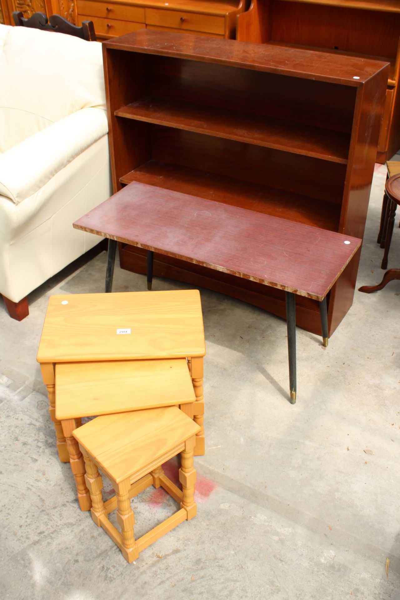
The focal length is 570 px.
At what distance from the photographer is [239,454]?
186cm

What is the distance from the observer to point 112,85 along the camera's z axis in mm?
2334

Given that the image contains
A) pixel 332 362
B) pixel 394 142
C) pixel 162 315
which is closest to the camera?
pixel 162 315

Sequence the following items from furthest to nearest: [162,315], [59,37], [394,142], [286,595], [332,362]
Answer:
[394,142]
[59,37]
[332,362]
[162,315]
[286,595]

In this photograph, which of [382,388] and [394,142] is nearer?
[382,388]

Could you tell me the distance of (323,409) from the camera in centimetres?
202

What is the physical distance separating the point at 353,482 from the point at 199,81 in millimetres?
1691

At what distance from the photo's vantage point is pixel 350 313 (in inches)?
96.8

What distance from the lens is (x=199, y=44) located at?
217 cm

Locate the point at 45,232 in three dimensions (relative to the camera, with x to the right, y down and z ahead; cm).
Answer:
(-65, -28, 241)

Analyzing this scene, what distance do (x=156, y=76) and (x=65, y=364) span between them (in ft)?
4.77

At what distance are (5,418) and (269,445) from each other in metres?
0.91

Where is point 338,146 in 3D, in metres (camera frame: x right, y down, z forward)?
(0.49, -0.55, 2.05)

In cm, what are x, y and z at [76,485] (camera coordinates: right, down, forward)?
(-37, 56, 173)

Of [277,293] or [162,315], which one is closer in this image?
[162,315]

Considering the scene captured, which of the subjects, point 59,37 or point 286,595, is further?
point 59,37

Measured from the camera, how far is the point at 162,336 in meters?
1.71

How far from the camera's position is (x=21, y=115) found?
2717mm

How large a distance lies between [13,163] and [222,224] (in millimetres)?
836

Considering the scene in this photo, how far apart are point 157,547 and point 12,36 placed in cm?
241

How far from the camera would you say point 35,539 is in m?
1.62

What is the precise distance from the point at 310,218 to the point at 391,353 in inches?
24.1

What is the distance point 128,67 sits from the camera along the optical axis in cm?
239
